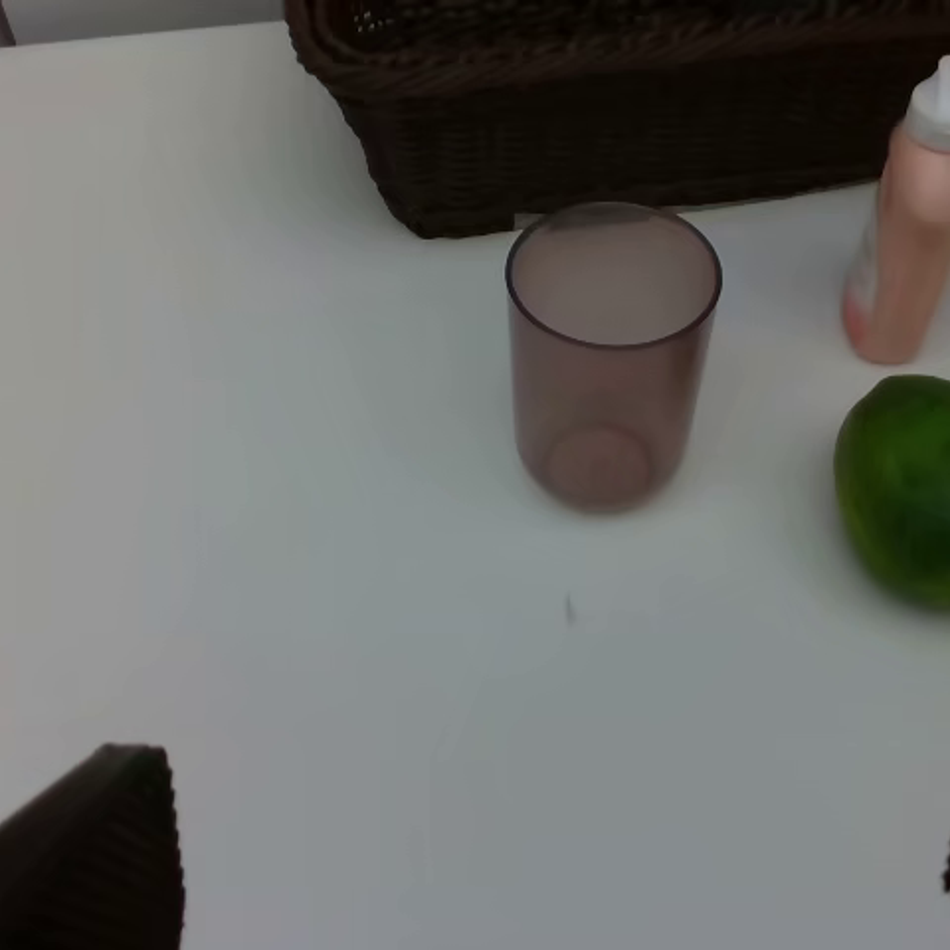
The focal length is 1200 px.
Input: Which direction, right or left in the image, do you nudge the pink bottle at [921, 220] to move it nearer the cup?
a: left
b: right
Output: a
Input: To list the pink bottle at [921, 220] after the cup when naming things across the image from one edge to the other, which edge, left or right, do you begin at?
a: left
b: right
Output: a
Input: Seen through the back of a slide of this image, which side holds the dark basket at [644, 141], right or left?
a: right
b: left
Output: b
